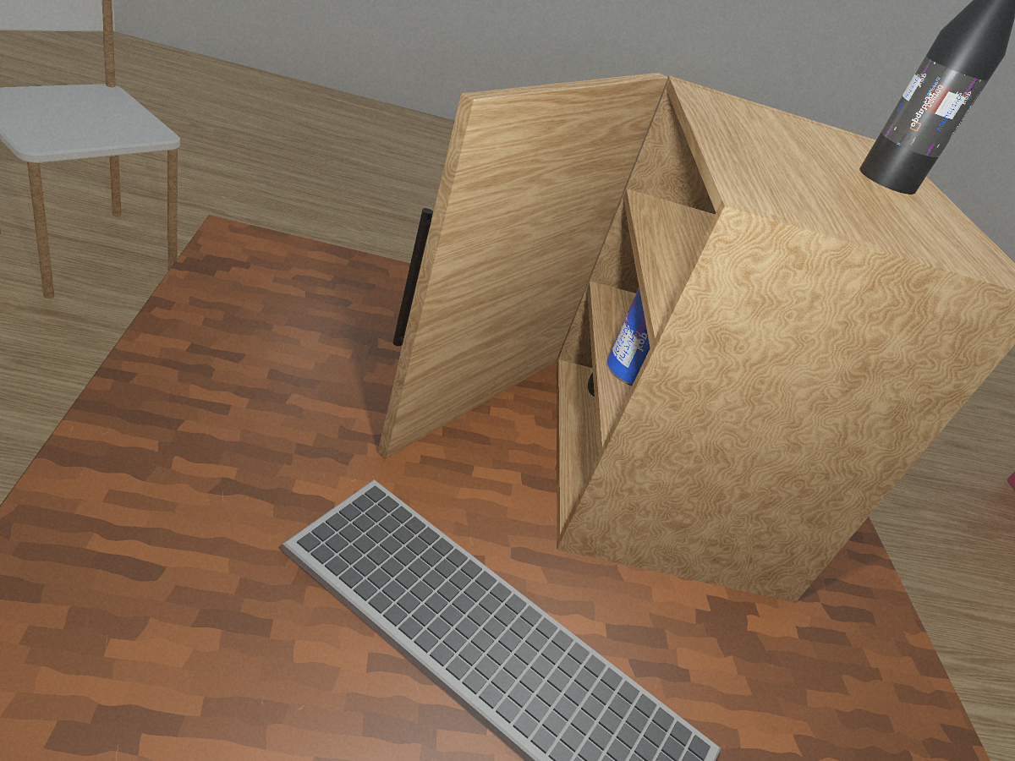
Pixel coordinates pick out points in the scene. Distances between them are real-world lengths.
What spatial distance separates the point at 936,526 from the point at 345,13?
360.8 centimetres

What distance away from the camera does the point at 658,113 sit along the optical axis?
34.70 inches

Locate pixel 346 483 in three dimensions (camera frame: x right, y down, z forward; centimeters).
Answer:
(-17.7, 11.3, 82.5)

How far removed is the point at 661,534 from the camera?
31.90 inches

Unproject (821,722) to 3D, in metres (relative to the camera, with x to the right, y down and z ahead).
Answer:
(0.315, 0.343, 0.752)

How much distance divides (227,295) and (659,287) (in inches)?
23.71

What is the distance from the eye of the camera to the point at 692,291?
627 mm

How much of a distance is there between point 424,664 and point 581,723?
14.9 centimetres

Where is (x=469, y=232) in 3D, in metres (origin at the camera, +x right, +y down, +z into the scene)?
(-0.036, -0.143, 0.726)

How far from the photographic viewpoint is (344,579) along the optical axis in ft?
2.329

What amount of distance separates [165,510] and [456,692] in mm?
335

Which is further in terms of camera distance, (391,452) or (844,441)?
(391,452)

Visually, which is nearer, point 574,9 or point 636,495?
point 636,495

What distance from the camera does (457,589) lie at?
73.6 cm

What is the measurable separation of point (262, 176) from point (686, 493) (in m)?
2.850

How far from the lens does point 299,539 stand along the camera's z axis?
2.397ft

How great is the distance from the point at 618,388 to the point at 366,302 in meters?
0.440

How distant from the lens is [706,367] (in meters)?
0.673

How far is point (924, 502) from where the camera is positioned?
8.624 feet

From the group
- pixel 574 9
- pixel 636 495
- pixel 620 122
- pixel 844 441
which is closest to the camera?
pixel 844 441

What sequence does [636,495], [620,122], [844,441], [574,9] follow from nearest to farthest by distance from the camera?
[844,441], [636,495], [620,122], [574,9]

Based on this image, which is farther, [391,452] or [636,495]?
[391,452]

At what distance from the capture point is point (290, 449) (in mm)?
841
